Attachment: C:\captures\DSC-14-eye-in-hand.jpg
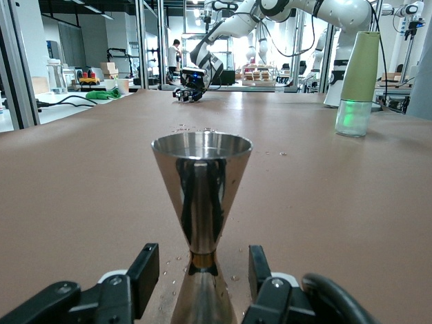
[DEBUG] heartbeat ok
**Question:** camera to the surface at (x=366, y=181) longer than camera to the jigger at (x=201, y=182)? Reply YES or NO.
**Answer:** YES

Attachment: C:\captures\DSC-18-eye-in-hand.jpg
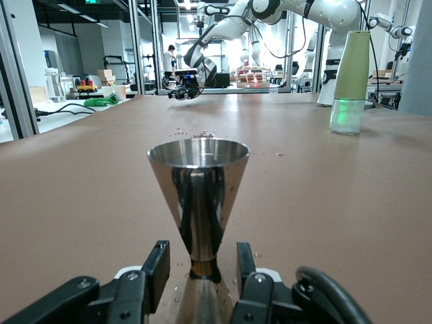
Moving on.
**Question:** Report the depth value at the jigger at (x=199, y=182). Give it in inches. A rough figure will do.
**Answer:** 4 inches

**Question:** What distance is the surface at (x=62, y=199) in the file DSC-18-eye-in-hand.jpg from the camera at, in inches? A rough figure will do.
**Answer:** 13 inches

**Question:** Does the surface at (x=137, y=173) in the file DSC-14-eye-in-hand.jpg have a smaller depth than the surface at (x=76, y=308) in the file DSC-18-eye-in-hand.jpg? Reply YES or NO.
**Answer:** NO

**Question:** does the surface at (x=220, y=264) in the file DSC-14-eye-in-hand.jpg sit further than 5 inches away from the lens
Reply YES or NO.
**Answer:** YES

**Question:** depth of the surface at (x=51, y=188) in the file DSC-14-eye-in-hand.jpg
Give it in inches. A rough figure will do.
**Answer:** 14 inches

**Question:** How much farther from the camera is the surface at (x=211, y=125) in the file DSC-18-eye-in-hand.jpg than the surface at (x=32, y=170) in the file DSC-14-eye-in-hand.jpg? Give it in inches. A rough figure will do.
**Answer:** 14 inches

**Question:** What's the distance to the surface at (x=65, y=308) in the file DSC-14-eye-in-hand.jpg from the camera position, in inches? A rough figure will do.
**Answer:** 4 inches

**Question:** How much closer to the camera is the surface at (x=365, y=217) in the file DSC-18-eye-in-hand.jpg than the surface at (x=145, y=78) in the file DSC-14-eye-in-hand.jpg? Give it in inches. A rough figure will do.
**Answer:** 57 inches

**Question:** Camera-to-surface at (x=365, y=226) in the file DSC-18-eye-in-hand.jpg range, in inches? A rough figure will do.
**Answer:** 10 inches

